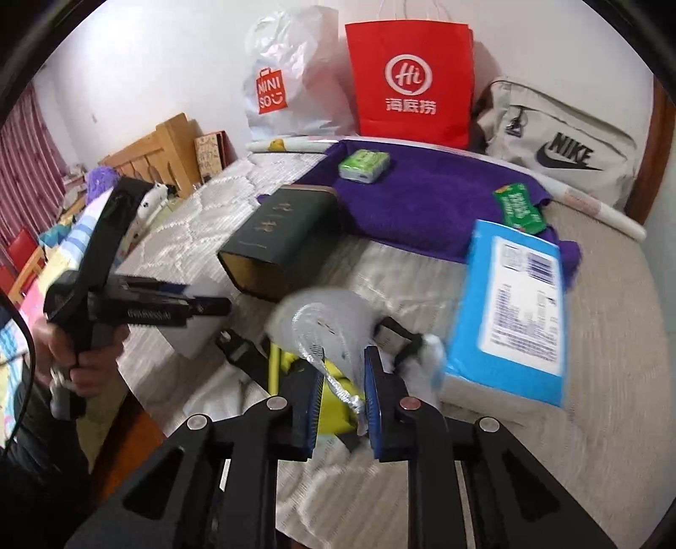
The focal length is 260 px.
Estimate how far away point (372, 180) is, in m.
0.37
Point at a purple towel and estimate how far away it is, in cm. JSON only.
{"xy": [423, 206], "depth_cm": 31.9}
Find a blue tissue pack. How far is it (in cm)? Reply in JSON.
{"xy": [508, 342], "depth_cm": 13.9}
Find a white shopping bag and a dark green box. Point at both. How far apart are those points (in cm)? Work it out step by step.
White shopping bag: pixel (294, 94), depth ≈ 40.0 cm
Dark green box: pixel (275, 256), depth ≈ 20.7 cm
Gap in the image plane ≈ 35.4 cm
Depth gap = 40.0 − 20.7 = 19.3 cm
Distance = √(gap in the image plane² + depth gap²) = √(35.4² + 19.3²) = 40.3 cm
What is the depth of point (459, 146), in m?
0.42
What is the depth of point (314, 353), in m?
0.16
